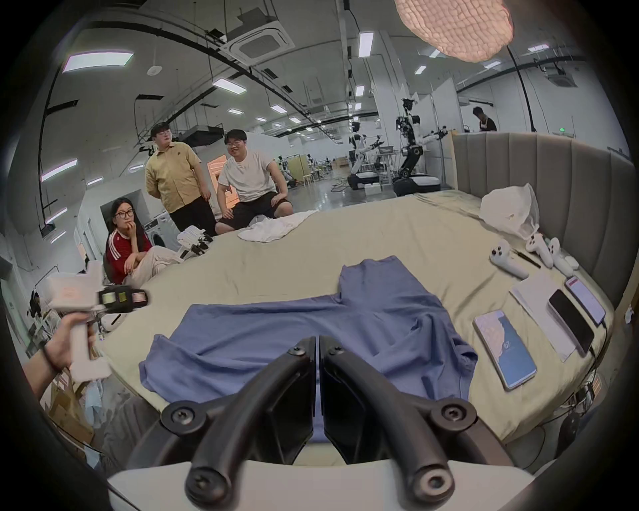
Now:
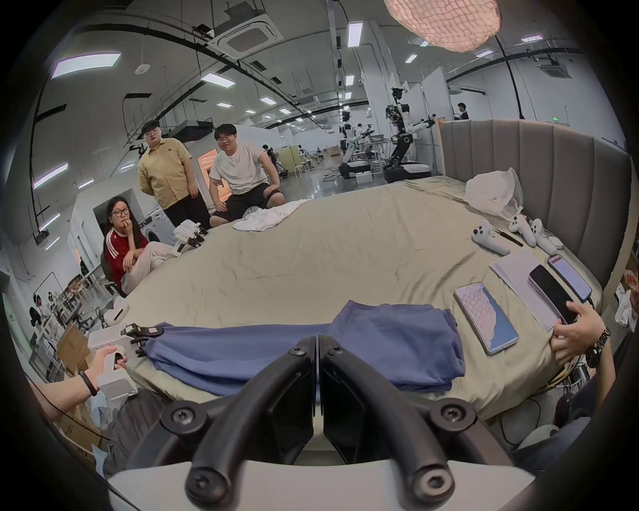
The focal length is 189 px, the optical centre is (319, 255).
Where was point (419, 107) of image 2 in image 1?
[429, 118]
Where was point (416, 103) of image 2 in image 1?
[426, 115]
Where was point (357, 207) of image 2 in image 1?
[368, 221]
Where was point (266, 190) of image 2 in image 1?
[274, 199]
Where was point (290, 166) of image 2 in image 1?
[299, 175]
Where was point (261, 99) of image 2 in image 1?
[272, 107]
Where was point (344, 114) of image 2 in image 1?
[354, 124]
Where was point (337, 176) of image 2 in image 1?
[346, 187]
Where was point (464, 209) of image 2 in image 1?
[480, 227]
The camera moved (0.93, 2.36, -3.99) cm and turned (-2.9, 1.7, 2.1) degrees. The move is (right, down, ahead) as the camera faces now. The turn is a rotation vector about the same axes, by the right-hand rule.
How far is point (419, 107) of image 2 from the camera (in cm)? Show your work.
Match in image 1: (429, 118)
Lens distortion: too large to triangulate
Estimated depth ≈ 246.1 cm
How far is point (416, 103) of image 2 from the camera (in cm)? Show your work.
Match in image 1: (426, 115)
Lens distortion: too large to triangulate
Estimated depth ≈ 249.2 cm
